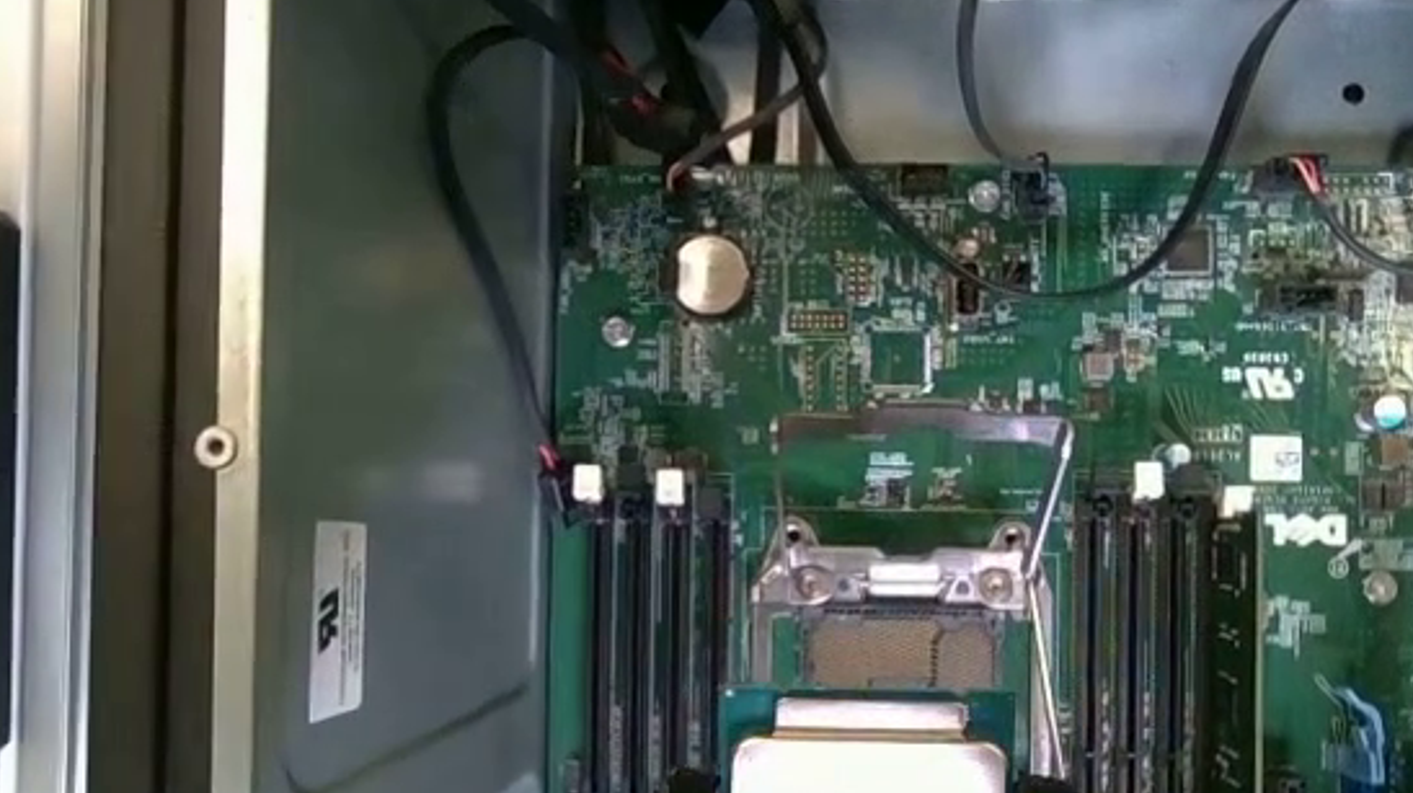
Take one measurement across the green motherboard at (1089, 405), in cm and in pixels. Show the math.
Physical size ≈ 15.9 cm
Endpoints: (1083, 786), (1093, 168)
Size in the image = √((1093 − 1083)² + (786 − 168)²) = 618 px
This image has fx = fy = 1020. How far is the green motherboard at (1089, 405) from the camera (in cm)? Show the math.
Distance = focal length × physical size ÷ size in the image = 1020 × 15.9 ÷ 618 = 26.2 cm
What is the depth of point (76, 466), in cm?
29.9
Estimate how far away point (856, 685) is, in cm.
26.1
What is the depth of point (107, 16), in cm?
11.5
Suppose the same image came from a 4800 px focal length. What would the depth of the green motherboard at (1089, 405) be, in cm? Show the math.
Distance = focal length × physical size ÷ size in the image = 4800 × 15.9 ÷ 618 = 123.5 cm
